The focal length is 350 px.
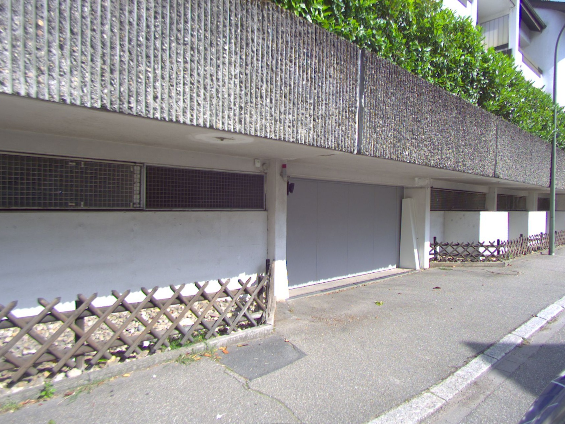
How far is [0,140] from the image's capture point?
3.52 metres

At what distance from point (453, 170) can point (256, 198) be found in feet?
13.2

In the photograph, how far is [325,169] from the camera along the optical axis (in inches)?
263

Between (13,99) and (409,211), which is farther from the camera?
(409,211)

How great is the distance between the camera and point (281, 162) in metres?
5.70

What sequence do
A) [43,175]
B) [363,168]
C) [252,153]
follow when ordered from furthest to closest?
[363,168], [252,153], [43,175]

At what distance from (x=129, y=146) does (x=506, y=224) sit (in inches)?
422

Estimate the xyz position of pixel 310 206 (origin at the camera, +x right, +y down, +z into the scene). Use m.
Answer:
(0.56, -0.11, 7.01)

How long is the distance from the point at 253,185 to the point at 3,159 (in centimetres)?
327

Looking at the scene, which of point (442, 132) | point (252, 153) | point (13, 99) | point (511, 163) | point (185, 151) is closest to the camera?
point (13, 99)

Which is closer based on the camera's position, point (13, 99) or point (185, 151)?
point (13, 99)

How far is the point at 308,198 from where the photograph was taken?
6.98 m

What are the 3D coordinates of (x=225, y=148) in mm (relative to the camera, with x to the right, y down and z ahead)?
(-762, -810, 4635)

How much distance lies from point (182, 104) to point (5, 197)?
226 centimetres

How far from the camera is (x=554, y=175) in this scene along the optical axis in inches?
436

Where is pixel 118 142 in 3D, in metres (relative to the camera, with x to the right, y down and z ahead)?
(-2.00, -0.81, 4.25)

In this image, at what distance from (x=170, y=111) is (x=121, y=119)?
472 mm

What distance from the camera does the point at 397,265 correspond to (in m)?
9.18

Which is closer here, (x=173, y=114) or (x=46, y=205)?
(x=173, y=114)

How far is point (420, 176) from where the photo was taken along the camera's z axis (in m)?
9.02

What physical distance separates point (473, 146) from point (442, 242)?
3.07m

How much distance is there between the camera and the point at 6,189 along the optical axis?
361 cm

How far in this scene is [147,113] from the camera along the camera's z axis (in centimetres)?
274
